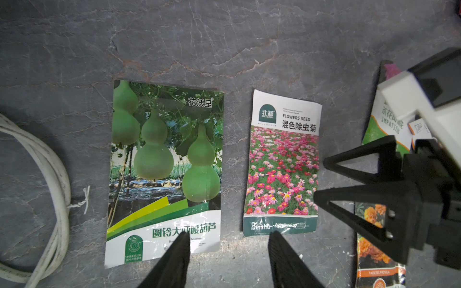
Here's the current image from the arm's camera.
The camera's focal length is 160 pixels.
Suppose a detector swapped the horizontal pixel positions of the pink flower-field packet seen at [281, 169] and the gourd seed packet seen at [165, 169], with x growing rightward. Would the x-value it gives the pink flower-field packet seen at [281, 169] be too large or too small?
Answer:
too small
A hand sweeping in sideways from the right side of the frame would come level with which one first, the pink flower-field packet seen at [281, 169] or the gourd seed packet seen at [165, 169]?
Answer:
the pink flower-field packet
